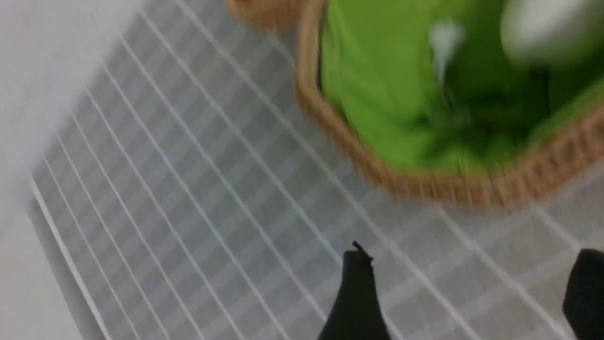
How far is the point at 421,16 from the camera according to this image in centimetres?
26.2

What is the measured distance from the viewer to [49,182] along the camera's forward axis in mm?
595

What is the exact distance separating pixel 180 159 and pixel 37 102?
0.236m

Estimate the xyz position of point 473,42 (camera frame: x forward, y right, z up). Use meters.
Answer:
(0.269, 0.106, 0.083)

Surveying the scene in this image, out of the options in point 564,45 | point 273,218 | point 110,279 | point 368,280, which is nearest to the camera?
point 368,280

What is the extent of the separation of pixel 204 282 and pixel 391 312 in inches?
7.91

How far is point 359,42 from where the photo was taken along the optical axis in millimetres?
238

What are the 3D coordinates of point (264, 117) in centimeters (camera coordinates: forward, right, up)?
(38.7, -3.6, 5.3)

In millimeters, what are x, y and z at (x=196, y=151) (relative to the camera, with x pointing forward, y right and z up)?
(435, -111, 25)

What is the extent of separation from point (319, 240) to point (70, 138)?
395 millimetres

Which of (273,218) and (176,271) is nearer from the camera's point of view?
(273,218)

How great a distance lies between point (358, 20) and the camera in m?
0.237

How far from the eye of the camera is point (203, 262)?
43.3cm

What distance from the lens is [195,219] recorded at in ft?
1.437

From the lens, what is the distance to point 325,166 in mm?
352

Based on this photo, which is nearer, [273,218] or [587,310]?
[587,310]

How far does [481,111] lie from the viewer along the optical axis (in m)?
0.267

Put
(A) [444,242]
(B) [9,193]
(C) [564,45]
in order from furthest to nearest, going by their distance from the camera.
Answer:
(B) [9,193] → (A) [444,242] → (C) [564,45]

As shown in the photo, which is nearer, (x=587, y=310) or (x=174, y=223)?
(x=587, y=310)

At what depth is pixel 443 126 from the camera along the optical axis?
266mm

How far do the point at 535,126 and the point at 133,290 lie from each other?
446 millimetres

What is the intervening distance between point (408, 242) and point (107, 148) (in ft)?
1.264

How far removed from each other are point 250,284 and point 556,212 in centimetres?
25.9
